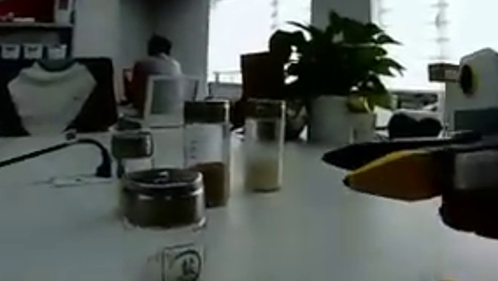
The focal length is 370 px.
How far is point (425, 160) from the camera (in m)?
0.17
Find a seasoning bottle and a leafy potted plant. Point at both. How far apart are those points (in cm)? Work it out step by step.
Seasoning bottle: at (207, 139), depth ~ 41.1 cm
Leafy potted plant: at (339, 60), depth ~ 93.8 cm
Offset in the image plane ~ 36.4 cm
Depth offset = 93.8 - 41.1 = 52.7 cm
Total distance = sqrt(offset in the image plane**2 + depth offset**2) = sqrt(36.4**2 + 52.7**2) = 64.0 cm
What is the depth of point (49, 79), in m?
1.13
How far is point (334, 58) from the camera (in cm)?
95.1
